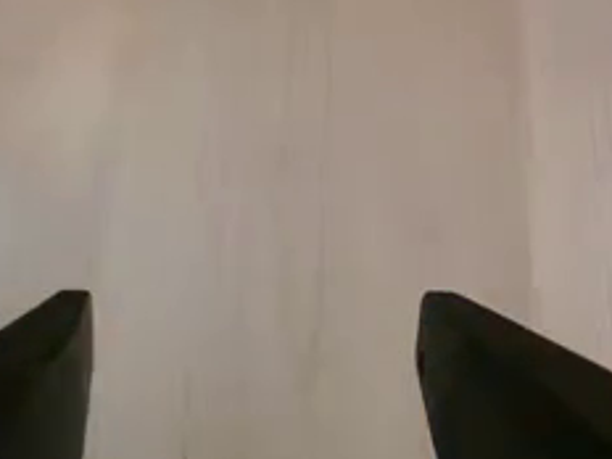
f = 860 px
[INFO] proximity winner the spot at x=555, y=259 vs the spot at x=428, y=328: spot at x=428, y=328
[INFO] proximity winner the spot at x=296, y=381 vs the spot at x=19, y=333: spot at x=19, y=333
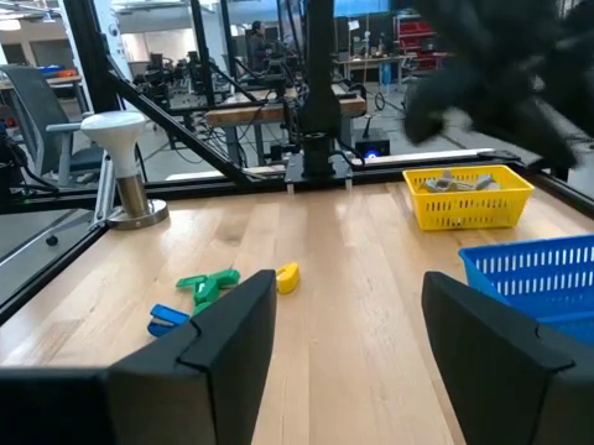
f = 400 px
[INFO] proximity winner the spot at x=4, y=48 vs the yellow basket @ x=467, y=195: yellow basket @ x=467, y=195
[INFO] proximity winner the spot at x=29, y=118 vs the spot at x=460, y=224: spot at x=460, y=224
